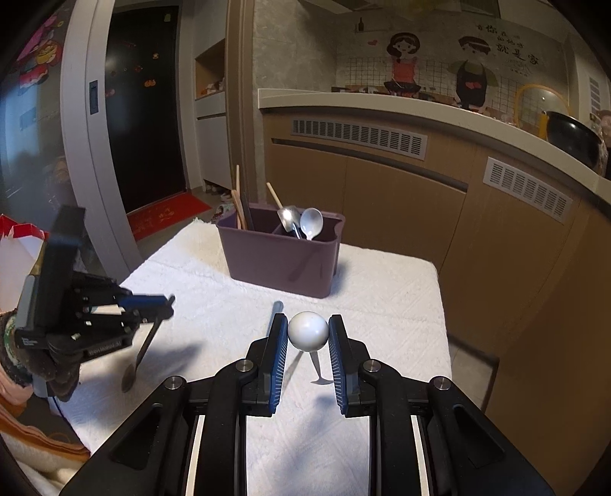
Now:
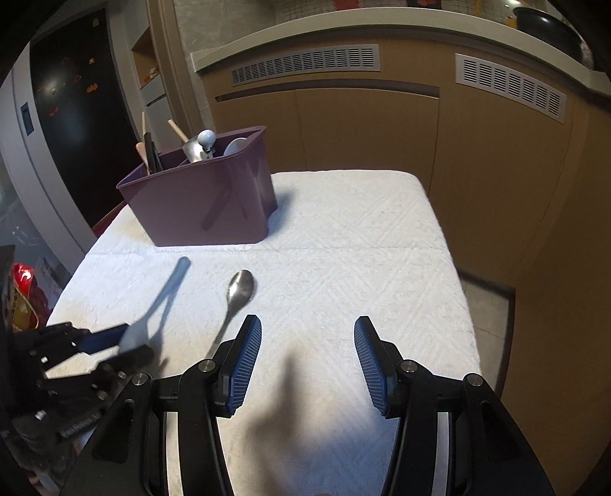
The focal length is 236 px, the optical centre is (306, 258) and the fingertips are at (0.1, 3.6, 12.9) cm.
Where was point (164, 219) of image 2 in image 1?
[251, 264]
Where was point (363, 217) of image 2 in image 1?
[395, 295]
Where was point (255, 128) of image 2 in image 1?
[336, 216]
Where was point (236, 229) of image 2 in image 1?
[307, 285]
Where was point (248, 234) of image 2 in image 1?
[315, 291]
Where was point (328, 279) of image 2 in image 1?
[370, 333]
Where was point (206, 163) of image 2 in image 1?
[307, 242]
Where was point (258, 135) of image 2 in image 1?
[342, 226]
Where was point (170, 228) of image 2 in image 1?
[254, 272]
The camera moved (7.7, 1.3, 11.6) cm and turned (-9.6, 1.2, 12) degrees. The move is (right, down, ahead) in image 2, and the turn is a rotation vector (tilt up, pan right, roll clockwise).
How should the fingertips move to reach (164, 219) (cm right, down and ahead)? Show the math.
In image 1: (251, 264)
Lens distortion: too large to triangulate
Estimated depth ≈ 23.9 cm
Right of the camera ≈ -16.9 cm
Down from the camera ≈ -4.7 cm
From the fingertips = (right, down, depth) - fingertips = (-16.9, -4.7, 23.9) - (0.1, 3.6, 12.9) = (-17.0, -8.3, 11.0) cm
If I closed now, would that point be between the fingertips? no
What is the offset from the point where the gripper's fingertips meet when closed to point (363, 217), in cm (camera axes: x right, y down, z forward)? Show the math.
In image 1: (395, 295)
Lens distortion: too large to triangulate
Estimated depth ≈ 25.9 cm
Right of the camera ≈ 6.5 cm
Down from the camera ≈ -4.7 cm
From the fingertips = (right, down, depth) - fingertips = (6.5, -4.7, 25.9) - (0.1, 3.6, 12.9) = (6.4, -8.3, 13.0) cm
If I closed now, would that point be between the fingertips? no
